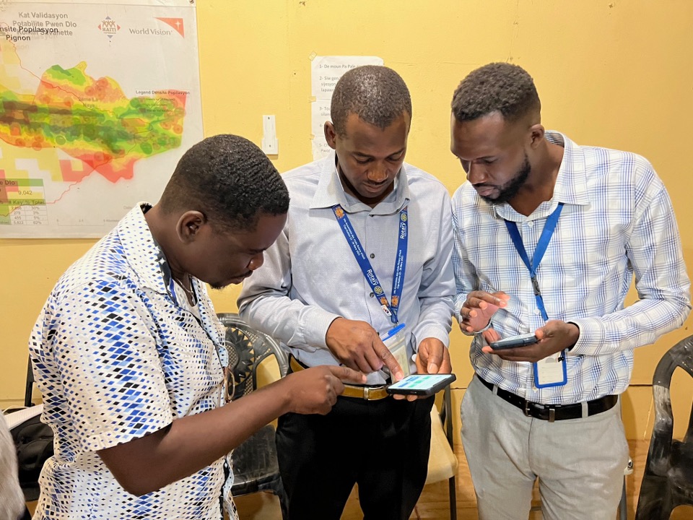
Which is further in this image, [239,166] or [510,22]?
[510,22]

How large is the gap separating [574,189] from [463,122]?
39 cm

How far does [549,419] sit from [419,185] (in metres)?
0.84

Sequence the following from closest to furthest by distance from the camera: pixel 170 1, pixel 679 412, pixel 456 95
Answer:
1. pixel 456 95
2. pixel 170 1
3. pixel 679 412

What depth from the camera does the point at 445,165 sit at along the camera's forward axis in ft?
8.54

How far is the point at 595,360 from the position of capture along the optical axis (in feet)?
4.79

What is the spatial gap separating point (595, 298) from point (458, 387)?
1.63m

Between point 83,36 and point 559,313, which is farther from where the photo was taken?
point 83,36

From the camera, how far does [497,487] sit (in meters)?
1.67

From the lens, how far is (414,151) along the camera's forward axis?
257cm

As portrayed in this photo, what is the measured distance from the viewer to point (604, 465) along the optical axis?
4.91 ft

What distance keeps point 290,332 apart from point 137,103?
165cm

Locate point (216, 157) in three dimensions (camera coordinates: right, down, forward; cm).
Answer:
(-24, -19, 90)

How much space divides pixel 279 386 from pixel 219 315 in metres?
1.46

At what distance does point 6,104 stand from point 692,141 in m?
3.53

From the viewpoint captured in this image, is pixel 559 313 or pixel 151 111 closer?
pixel 559 313

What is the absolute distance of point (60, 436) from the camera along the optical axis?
92 cm

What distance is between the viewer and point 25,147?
8.02 feet

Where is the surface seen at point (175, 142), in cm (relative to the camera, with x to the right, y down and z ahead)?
(-88, -60, 248)

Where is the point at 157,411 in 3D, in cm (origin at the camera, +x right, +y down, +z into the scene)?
(-32, 26, 82)

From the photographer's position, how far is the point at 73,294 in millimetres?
783

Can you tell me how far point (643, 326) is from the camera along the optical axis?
4.65 ft

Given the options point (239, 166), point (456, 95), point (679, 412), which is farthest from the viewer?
point (679, 412)
